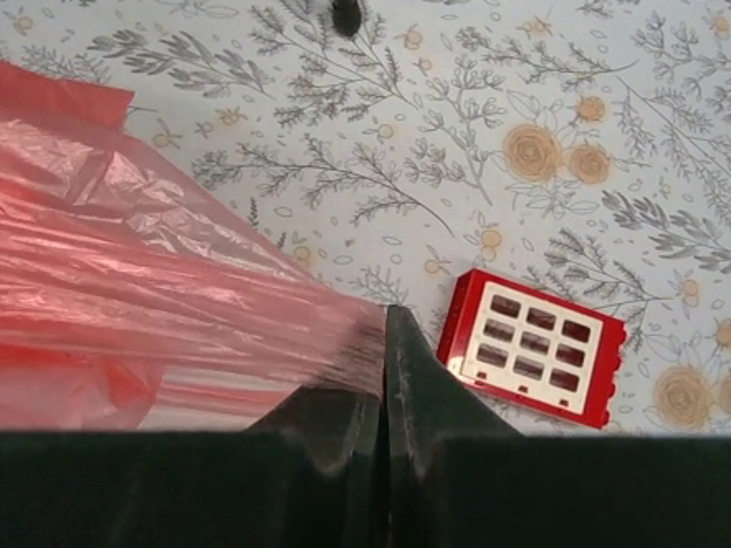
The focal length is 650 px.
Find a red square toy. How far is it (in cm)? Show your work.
Location: (531, 348)
Opposite edges: (514, 400), (550, 297)
Size in the image = sqrt((550 - 514)^2 + (400 - 297)^2) = 109 px
Real size ≈ 6.1 cm
Depth = focal length * real size / size in the image = 650 * 6.1 / 109 = 36.4 cm
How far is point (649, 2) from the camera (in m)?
0.47
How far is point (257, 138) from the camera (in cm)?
39.3
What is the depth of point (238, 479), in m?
0.03
